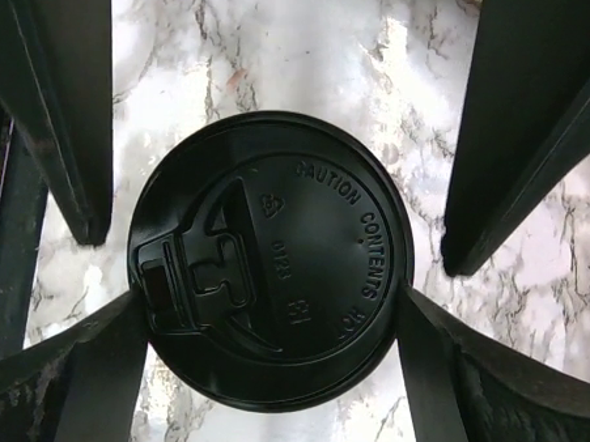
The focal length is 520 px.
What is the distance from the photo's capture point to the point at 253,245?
0.14 meters

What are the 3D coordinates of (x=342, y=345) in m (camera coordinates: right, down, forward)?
(0.013, 0.034, 0.140)

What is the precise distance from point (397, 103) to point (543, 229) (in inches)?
3.91

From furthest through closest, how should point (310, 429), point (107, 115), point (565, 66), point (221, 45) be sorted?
point (221, 45) > point (310, 429) > point (107, 115) > point (565, 66)

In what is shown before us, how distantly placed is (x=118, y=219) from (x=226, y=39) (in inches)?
4.41

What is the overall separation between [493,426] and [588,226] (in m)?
0.22

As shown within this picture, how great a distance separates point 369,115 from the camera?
0.27 meters

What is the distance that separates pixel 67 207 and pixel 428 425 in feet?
0.31

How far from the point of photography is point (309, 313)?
0.14m

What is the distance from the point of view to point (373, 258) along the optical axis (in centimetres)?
14.1

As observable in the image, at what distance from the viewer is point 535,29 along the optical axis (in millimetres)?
100

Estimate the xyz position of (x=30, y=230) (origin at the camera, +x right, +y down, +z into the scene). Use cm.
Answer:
(-14.3, 0.5, 27.6)

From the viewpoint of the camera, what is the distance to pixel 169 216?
14.2cm

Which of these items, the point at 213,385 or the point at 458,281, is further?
the point at 458,281

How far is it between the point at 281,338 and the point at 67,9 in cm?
9.2

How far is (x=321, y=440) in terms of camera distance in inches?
10.07

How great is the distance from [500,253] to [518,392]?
20.1cm

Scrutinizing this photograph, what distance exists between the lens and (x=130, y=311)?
13.4cm

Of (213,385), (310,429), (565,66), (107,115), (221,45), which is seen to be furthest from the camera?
(221,45)

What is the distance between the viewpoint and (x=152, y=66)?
0.28 metres

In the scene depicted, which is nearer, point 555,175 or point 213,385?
point 555,175

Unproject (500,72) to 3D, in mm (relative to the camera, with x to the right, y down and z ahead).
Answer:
(45, -32, 113)
